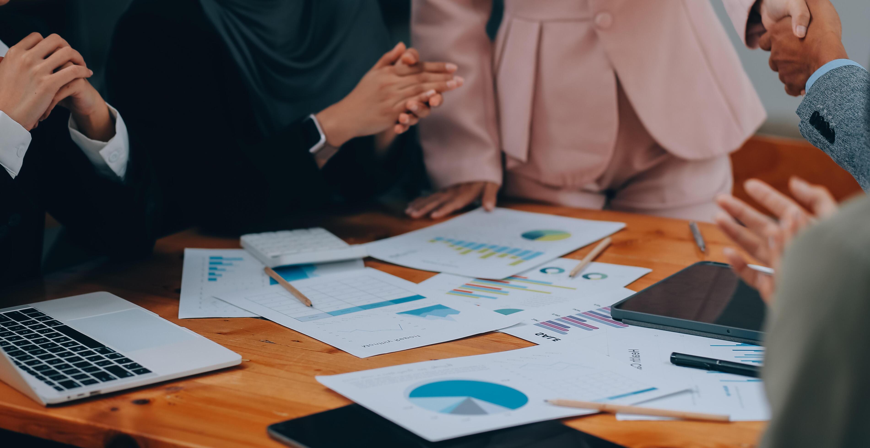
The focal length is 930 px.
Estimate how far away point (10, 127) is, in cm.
95.5
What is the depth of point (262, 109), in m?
1.38
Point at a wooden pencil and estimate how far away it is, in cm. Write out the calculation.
Pixel: (640, 411)
Edge pixels: (544, 400), (729, 419)
Size in the image = √((729 − 544)² + (419 − 400)²) = 186 px
Actual size ≈ 15.0 cm
Depth = focal length × actual size ÷ size in the image = 930 × 15.0 ÷ 186 = 75.0 cm
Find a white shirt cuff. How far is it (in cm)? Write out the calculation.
Pixel: (105, 150)
Edge pixels: (70, 116), (126, 172)
Size in the image = √((126 − 70)² + (172 − 116)²) = 79 px
Actual size ≈ 9.5 cm
Depth = focal length × actual size ÷ size in the image = 930 × 9.5 ÷ 79 = 111.8 cm
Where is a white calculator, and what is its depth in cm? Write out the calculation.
Pixel: (299, 246)
Edge pixels: (242, 245), (364, 249)
Size in the image = √((364 − 242)² + (249 − 245)²) = 122 px
Actual size ≈ 15.1 cm
Depth = focal length × actual size ÷ size in the image = 930 × 15.1 ÷ 122 = 115.1 cm
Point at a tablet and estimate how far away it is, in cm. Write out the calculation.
Pixel: (698, 305)
Edge pixels: (611, 306), (765, 308)
Size in the image = √((765 − 611)² + (308 − 306)²) = 154 px
Actual size ≈ 15.8 cm
Depth = focal length × actual size ÷ size in the image = 930 × 15.8 ÷ 154 = 95.4 cm
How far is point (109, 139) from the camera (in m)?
1.11
